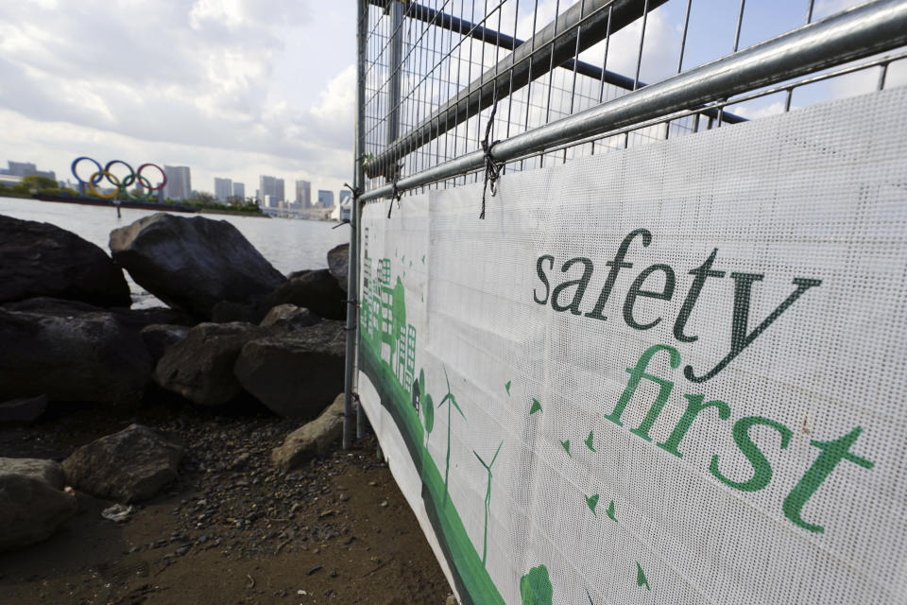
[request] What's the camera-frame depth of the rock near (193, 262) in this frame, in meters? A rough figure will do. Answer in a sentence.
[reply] Its depth is about 3.0 metres.
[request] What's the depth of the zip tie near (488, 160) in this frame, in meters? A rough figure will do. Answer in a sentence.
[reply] Its depth is about 0.8 metres.
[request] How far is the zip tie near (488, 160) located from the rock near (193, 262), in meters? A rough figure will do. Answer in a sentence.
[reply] They're about 2.7 metres apart.
